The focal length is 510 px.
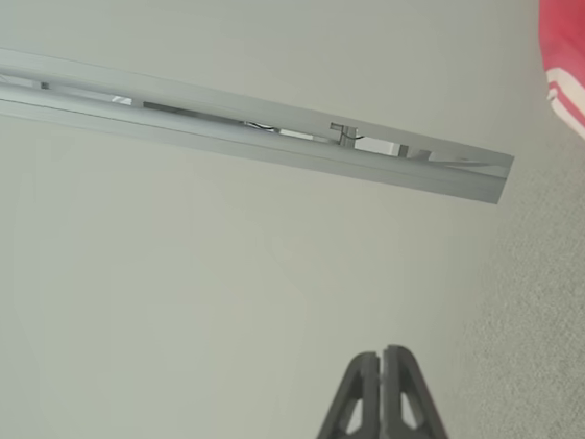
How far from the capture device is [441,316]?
2.517ft

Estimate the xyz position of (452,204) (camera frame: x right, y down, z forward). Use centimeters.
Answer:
(22.4, -2.3, 72.0)

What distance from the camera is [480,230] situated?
0.722m

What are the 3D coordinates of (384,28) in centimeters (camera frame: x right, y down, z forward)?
(11.2, -22.7, 65.9)

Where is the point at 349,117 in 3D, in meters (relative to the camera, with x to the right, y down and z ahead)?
(0.076, -0.130, 0.699)

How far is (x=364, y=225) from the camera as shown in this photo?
739 mm

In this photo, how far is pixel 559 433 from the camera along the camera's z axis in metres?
0.239

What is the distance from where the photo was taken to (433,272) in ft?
2.471

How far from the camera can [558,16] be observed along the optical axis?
23.8 centimetres

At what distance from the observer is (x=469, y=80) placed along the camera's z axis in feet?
2.183

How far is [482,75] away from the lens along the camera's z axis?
66.1 centimetres

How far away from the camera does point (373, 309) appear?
778mm

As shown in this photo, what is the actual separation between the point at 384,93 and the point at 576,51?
0.468 meters
